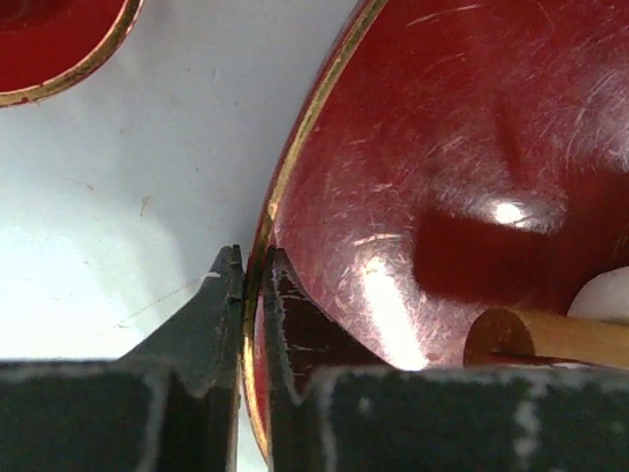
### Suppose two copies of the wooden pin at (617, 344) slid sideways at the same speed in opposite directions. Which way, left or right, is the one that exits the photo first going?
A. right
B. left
A

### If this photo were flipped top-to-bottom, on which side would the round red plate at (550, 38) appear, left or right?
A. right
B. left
A

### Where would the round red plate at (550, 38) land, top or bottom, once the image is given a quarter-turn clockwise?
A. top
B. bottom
B

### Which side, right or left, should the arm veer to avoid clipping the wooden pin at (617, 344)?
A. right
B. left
B

